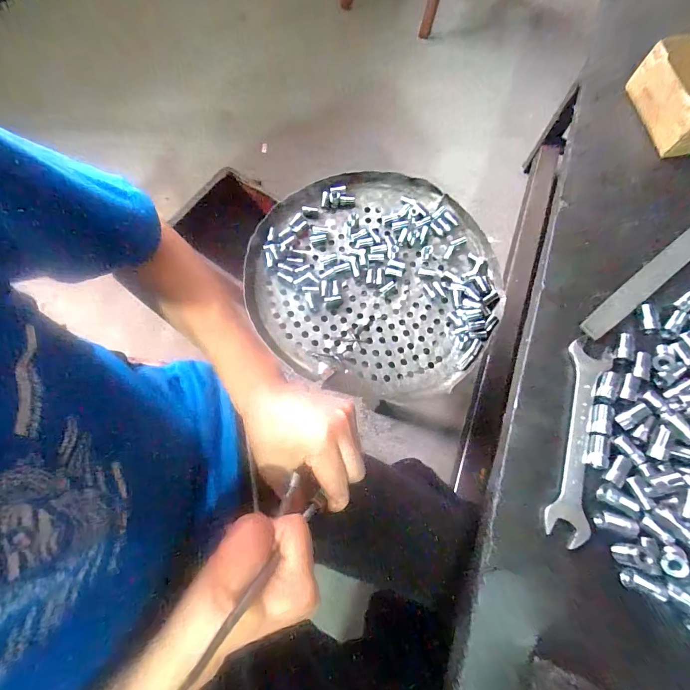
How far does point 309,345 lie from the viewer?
0.560m

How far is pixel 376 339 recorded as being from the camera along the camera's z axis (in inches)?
23.21

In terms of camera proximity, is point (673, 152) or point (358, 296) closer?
point (673, 152)

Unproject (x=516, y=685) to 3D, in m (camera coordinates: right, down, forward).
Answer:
(0.123, 0.244, 0.277)

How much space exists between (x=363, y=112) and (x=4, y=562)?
1.685 metres

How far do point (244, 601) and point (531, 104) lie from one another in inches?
57.06

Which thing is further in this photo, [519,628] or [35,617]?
[519,628]

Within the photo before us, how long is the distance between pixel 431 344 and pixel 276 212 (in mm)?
332

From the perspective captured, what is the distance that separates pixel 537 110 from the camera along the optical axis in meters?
1.164

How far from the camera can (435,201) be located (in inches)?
25.83

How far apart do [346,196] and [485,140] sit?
87.8cm

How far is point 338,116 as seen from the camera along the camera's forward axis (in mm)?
1513

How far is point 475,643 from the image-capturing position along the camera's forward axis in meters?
0.290

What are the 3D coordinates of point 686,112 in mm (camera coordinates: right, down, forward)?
(359, -244, 405)

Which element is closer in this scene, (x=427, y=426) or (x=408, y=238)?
(x=408, y=238)

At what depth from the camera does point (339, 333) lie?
0.583 metres

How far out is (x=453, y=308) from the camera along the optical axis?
0.603 m

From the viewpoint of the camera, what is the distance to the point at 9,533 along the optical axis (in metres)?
0.195

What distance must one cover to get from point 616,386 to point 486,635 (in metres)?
0.230

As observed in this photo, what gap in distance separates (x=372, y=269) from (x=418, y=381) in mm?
195

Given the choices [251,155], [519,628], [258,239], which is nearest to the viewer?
[519,628]

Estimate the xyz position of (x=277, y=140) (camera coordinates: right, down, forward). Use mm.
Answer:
(-257, -778, 1468)

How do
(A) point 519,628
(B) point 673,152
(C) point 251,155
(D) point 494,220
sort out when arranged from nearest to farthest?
(A) point 519,628
(B) point 673,152
(D) point 494,220
(C) point 251,155
